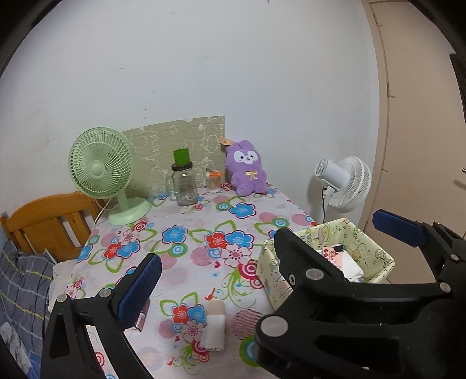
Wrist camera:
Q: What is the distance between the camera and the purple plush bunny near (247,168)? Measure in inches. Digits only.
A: 24.4
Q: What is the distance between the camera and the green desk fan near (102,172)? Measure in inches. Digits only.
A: 14.8
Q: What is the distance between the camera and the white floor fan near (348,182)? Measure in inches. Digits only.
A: 27.4
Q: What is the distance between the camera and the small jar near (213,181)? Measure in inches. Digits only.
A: 25.5
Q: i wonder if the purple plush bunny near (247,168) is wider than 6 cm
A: yes
